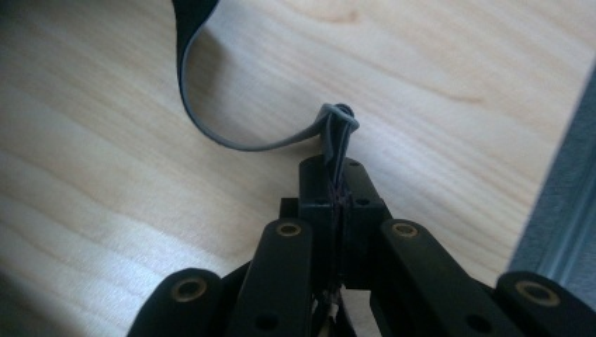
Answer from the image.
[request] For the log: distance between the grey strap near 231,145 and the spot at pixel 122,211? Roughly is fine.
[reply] 4 cm.
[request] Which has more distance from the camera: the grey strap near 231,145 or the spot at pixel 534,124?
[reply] The spot at pixel 534,124.
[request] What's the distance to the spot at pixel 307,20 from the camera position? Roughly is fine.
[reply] 12 cm.
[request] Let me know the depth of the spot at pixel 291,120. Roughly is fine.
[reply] 12 cm.
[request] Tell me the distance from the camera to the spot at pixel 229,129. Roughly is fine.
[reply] 11 cm.
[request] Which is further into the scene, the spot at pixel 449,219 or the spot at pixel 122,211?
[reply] The spot at pixel 449,219.
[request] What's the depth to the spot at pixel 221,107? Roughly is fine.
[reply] 11 cm.
